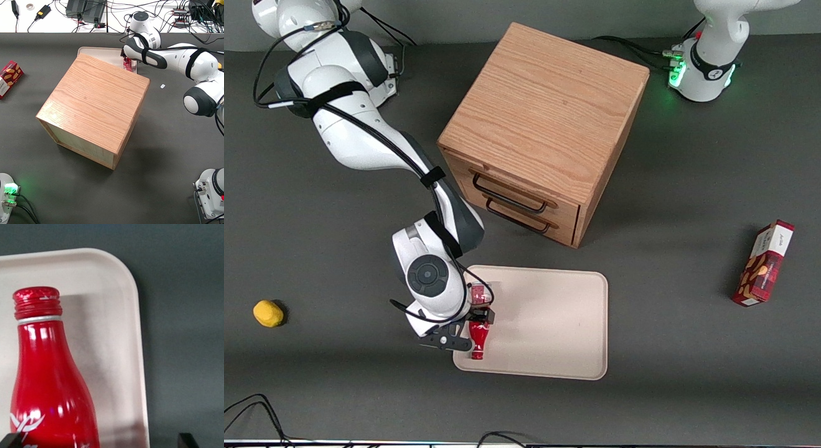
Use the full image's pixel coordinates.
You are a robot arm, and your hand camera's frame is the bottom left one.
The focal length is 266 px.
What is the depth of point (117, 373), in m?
0.194
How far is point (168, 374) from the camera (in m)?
0.195
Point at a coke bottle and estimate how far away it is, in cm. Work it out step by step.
Position in the image: (53, 408)
Opposite edges: (10, 408), (90, 395)
Apparent span = sqrt((90 - 10)^2 + (408 - 395)^2) = 81 px
Physical span ≈ 4.7 cm
Distance from the camera = focal length * physical span / apparent span = 266 * 4.7 / 81 = 15.4 cm
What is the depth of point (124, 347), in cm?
19.4
